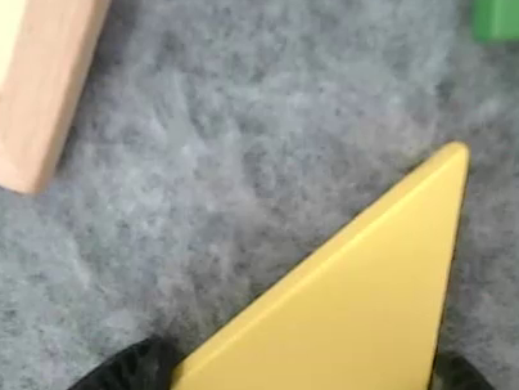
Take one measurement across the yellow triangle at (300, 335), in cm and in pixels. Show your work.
Real size ≈ 3.8 cm
Endpoints: (230, 323), (432, 359)
Size in the image = √((432 − 230)² + (359 − 323)²) = 205 px
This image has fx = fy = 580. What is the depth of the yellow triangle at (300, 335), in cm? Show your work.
Depth = focal length × real size / size in the image = 580 × 3.8 / 205 = 10.8 cm
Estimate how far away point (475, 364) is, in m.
0.117
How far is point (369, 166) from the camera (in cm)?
10.4
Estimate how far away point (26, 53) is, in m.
0.090
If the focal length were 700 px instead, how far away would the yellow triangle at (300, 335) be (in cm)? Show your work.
Depth = focal length × real size / size in the image = 700 × 3.8 / 205 = 13.0 cm
